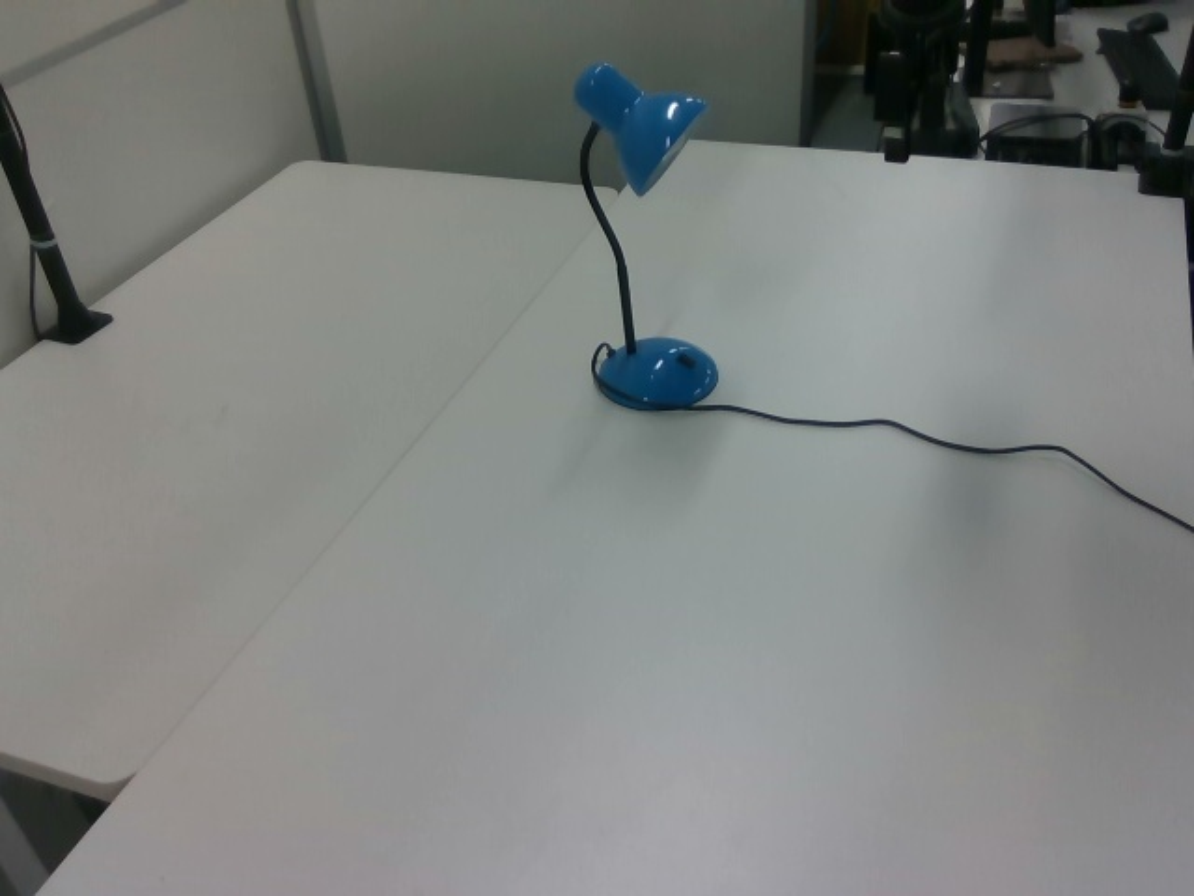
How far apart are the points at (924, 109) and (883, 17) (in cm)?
12.8
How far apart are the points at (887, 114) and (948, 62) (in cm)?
10.6
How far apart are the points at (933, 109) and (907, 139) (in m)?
0.09
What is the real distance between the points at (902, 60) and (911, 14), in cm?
4.3
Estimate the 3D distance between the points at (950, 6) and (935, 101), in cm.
12.6
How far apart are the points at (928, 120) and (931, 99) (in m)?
0.02
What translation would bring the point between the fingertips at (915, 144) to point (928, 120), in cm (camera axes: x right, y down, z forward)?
2.0, -3.0, 2.6
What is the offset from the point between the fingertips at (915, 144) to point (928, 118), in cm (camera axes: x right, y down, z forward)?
2.0, -3.2, 2.5
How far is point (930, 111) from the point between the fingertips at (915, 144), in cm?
4.7
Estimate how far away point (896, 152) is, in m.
1.03
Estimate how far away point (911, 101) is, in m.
1.00
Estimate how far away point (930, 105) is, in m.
1.09
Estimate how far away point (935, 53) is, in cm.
100.5
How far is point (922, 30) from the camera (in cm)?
98.0
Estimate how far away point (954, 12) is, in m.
0.98
